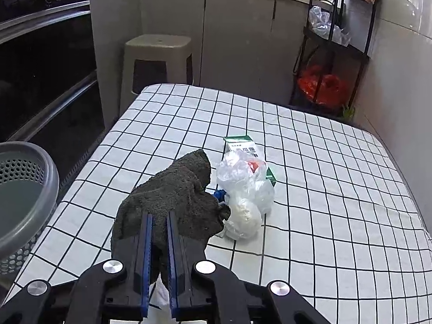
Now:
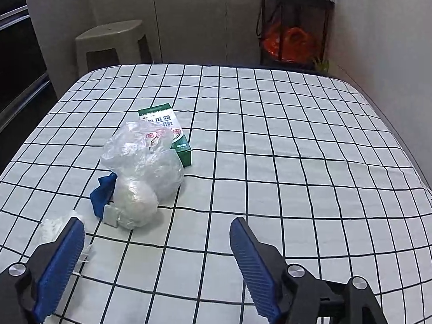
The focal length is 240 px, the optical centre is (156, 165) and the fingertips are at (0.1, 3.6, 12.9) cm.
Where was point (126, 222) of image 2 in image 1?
[236, 234]
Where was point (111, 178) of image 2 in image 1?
[218, 195]
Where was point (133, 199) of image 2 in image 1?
[247, 217]
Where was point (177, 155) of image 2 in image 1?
[271, 184]
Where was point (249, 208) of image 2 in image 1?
[313, 231]
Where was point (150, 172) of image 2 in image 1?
[258, 196]
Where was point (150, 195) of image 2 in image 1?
[259, 215]
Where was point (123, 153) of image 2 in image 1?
[237, 178]
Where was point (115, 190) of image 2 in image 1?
[231, 208]
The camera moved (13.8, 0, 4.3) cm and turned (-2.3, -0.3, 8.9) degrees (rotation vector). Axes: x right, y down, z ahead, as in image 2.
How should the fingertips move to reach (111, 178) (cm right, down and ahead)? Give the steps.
In image 1: (218, 195)
Lens distortion: small
With the camera's turn undone = (218, 195) rotated by (2.3, 0.3, -8.9) degrees = (222, 175)
Shift in x = 222 - 111 = 111 px
Pixels from centre = 222 - 156 = 66 px
Depth = (focal length * move right - pixels from centre * move ahead) / shift = (240 * 13.8 - 66 * 4.3) / 111 = (3312 - 283.8) / 111 = 3028.2 / 111 = 27.3 cm
Right of the camera = (x - centre x) * depth / focal length = (111 - 156) * 27.3 / 240 = -5.1 cm
Down from the camera = (y - centre y) * depth / focal length = (178 - 165) * 27.3 / 240 = 1.5 cm
From the fingertips = (right, down, depth) - fingertips = (-5.1, 1.5, 27.3) - (0.1, 3.6, 12.9) = (-5.2, -2.1, 14.4) cm
Would closing now pinch that exact spot? no
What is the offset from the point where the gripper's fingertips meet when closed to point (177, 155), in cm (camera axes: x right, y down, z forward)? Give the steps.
In image 1: (271, 184)
Lens distortion: too large to triangulate
Depth by eye: about 25.5 cm
Right of the camera = (x - centre x) * depth / focal length = (177 - 156) * 25.5 / 240 = 2.2 cm
Down from the camera = (y - centre y) * depth / focal length = (155 - 165) * 25.5 / 240 = -1.1 cm
From the fingertips = (right, down, depth) - fingertips = (2.2, -1.1, 25.5) - (0.1, 3.6, 12.9) = (2.1, -4.7, 12.6) cm
Would closing now pinch that exact spot? no
